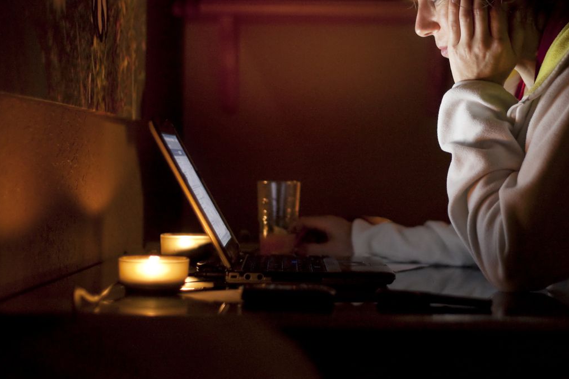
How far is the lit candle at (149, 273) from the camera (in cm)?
83.2
